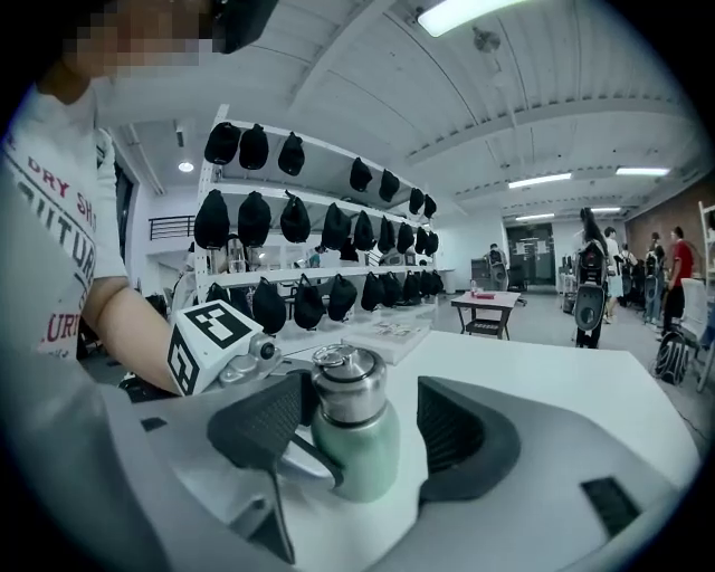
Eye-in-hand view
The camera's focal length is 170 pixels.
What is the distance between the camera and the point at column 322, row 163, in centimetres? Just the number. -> 105.0
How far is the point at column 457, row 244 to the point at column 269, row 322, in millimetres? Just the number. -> 5275
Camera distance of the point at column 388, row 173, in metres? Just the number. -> 1.152
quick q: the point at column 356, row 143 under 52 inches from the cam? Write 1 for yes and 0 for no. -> 0
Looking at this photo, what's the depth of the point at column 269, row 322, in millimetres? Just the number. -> 694
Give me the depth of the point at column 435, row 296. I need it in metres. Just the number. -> 1.753
